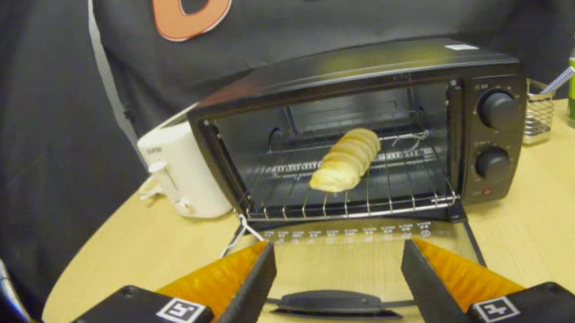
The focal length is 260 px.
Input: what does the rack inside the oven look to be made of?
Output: metal wire
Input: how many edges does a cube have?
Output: A cube has 12 edges.
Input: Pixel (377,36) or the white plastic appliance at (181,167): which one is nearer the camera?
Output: white plastic appliance at (181,167)
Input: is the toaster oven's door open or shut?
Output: open
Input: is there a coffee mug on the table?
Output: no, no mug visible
